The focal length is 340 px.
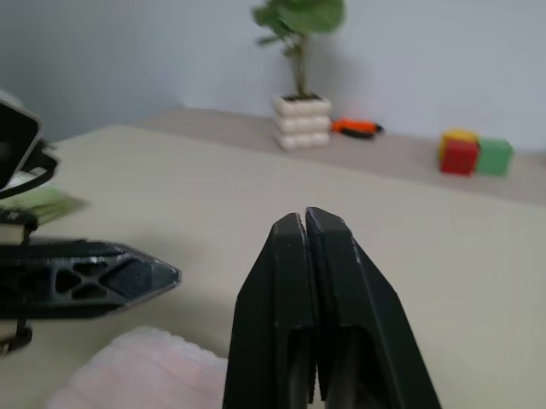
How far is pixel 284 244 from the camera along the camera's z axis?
74 mm

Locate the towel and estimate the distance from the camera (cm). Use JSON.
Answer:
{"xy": [146, 367], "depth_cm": 18.3}

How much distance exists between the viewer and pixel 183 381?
0.577 ft

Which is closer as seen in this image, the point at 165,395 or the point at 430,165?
the point at 165,395

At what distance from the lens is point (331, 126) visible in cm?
64.7

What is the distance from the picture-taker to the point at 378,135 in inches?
24.56

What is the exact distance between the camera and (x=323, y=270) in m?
0.069

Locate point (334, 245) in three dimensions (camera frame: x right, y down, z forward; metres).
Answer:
(0.014, 0.009, 0.071)

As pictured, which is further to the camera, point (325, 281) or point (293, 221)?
point (293, 221)

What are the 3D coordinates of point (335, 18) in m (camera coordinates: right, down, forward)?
(0.089, -0.247, 0.442)

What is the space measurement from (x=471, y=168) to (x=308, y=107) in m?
0.252

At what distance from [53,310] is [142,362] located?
0.294 ft

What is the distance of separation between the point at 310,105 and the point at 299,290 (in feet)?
1.689

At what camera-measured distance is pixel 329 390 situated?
0.212 feet

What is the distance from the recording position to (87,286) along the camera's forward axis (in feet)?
0.381

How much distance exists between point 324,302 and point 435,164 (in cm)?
48.8

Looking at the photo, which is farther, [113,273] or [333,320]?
[113,273]

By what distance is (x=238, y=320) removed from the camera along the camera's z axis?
0.063 meters
